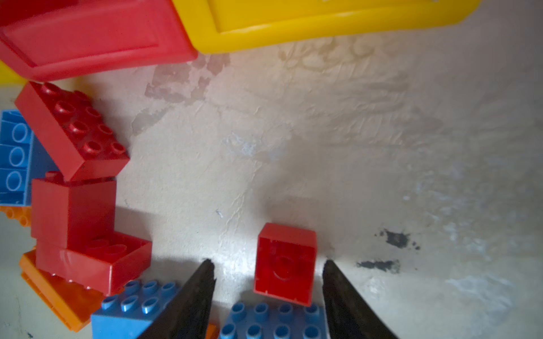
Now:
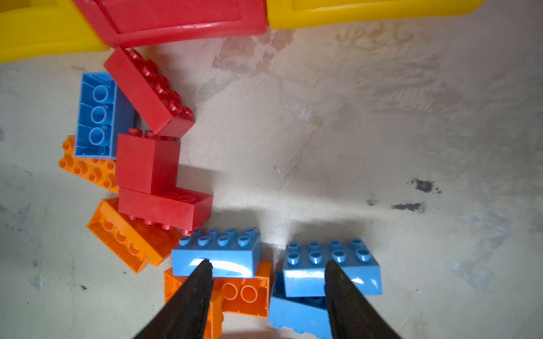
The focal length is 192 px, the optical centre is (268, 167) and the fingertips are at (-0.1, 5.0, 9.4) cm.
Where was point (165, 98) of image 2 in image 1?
[80, 138]
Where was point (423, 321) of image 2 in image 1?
out of view
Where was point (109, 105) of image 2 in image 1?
[27, 145]
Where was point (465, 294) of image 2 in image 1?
out of view
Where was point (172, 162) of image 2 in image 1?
[106, 204]
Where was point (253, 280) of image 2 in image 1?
out of view
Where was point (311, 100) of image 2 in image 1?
[254, 132]
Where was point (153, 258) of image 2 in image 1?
[72, 322]
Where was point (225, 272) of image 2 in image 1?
out of view
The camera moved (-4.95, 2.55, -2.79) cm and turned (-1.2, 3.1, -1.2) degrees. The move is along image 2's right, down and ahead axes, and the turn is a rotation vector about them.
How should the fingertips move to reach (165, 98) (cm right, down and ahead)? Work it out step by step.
Same point in image 1: (80, 138)
Lens distortion: small
Without the rotation = (80, 138) rotated by (1.2, -3.1, 1.2) degrees = (58, 128)
Shift in x = 58 - 165 = -107 px
Pixels from centre = 58 - 268 = -210 px
Depth = (focal length * move right - pixels from centre * move ahead) / shift = (192 * (-4.95) - (-210) * (-2.79)) / (-107) = (-950.4 - 585.9) / (-107) = -1536.3 / (-107) = 14.4 cm
Right of the camera ≈ -7.8 cm
Down from the camera ≈ -4.9 cm
From the fingertips = (right, down, depth) - fingertips = (-7.8, -4.9, 14.4) - (-0.1, 5.0, 9.4) = (-7.7, -9.9, 5.0) cm
Is that point where the fingertips would close? no
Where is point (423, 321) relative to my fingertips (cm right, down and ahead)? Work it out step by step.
Same point in image 1: out of view, so can't triangulate
Depth by eye ≈ 15.2 cm
Right of the camera ≈ 12.4 cm
Down from the camera ≈ 11.5 cm
From the fingertips = (right, down, depth) - fingertips = (12.4, 11.5, 15.2) - (-0.1, 5.0, 9.4) = (12.5, 6.5, 5.8) cm
Is that point where the fingertips would close? no
